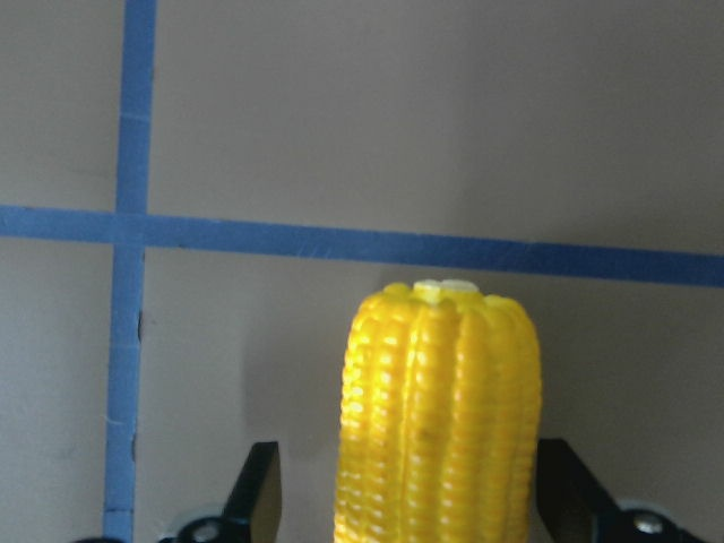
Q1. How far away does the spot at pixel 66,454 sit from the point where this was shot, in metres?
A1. About 0.17 m

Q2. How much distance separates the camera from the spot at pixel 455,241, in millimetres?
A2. About 160 mm

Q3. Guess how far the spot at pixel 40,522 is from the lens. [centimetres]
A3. About 17 cm

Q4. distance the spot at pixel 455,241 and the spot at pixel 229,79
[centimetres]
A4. About 8 cm

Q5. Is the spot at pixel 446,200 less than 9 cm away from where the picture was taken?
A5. Nope

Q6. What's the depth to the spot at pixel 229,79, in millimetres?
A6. About 159 mm

